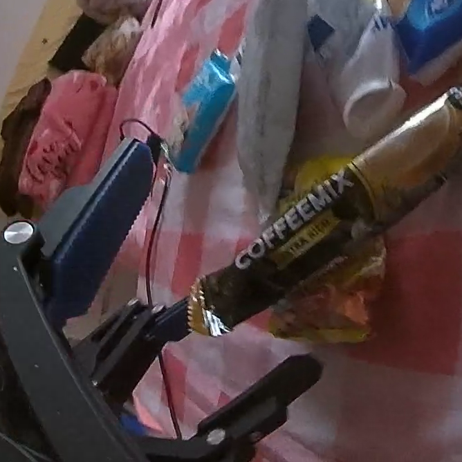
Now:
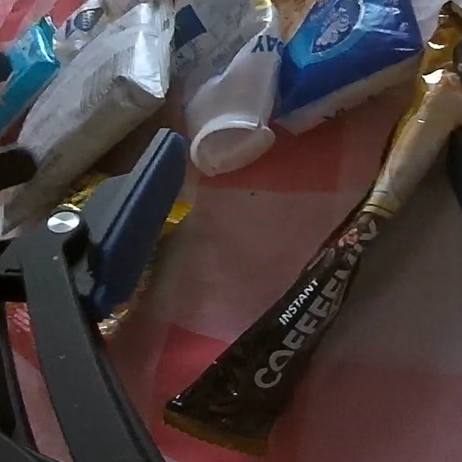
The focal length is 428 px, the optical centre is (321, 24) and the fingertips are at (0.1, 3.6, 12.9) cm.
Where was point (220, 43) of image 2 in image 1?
[348, 36]
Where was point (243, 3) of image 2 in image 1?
out of view
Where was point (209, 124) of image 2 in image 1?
[352, 96]
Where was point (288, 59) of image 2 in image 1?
[408, 26]
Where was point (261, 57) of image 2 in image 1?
[379, 34]
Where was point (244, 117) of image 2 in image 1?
[377, 82]
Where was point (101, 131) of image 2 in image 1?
[286, 119]
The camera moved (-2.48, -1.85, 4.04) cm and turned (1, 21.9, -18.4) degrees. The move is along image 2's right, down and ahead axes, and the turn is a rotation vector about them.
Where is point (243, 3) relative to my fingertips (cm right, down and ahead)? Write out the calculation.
Match in image 1: out of view, so can't triangulate
Depth ≈ 15.9 cm
Right of the camera = (x - centre x) · depth / focal length = (243 - 321) · 15.9 / 428 = -2.9 cm
Down from the camera = (y - centre y) · depth / focal length = (3 - 24) · 15.9 / 428 = -0.8 cm
From the fingertips = (right, down, depth) - fingertips = (-2.9, -0.8, 15.9) - (0.1, 3.6, 12.9) = (-3.0, -4.4, 3.0) cm
If I closed now, would that point be between the fingertips? no
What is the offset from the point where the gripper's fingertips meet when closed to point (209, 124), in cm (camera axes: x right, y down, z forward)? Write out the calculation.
Match in image 1: (352, 96)
Lens distortion: too large to triangulate
Depth ≈ 13.2 cm
Right of the camera ≈ -3.6 cm
Down from the camera ≈ 3.2 cm
From the fingertips = (right, down, depth) - fingertips = (-3.6, 3.2, 13.2) - (0.1, 3.6, 12.9) = (-3.7, -0.4, 0.3) cm
If I closed now, would that point be between the fingertips? maybe
